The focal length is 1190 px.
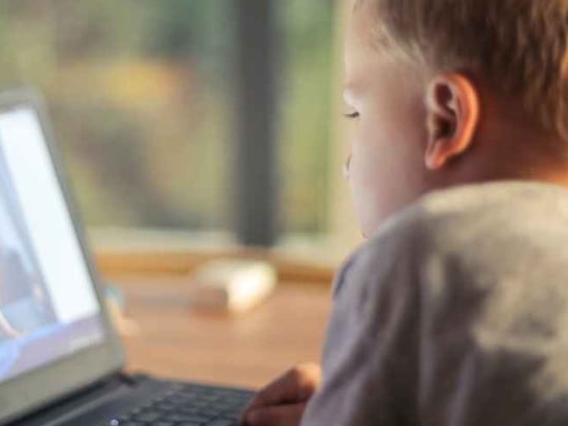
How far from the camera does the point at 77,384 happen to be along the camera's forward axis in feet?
3.85

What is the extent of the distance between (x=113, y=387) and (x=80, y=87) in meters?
2.50

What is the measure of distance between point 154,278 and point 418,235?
1110 millimetres

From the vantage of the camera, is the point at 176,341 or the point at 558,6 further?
the point at 176,341

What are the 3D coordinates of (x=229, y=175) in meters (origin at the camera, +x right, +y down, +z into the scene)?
(-0.16, -0.11, 3.41)

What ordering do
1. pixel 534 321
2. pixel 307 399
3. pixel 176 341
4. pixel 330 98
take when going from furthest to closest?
1. pixel 330 98
2. pixel 176 341
3. pixel 307 399
4. pixel 534 321

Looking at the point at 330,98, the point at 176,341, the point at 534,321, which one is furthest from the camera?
the point at 330,98

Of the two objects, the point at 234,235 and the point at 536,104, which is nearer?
the point at 536,104

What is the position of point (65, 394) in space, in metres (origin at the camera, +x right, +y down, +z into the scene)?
(-0.21, 0.18, 1.15)

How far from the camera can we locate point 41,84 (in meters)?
3.61

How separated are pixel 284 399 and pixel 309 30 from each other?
237 centimetres

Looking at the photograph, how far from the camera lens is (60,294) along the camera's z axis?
121 centimetres

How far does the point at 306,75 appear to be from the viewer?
134 inches

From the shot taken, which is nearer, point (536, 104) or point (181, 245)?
point (536, 104)

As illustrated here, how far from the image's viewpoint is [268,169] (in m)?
3.32

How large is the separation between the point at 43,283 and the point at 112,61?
247cm

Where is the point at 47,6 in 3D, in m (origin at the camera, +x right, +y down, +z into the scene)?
(-0.71, -0.62, 3.55)

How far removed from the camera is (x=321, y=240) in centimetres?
351

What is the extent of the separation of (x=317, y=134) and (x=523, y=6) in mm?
2585

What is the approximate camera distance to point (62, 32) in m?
3.56

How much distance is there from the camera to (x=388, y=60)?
91 centimetres

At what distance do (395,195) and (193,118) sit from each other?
266cm

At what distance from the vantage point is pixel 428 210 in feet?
2.52
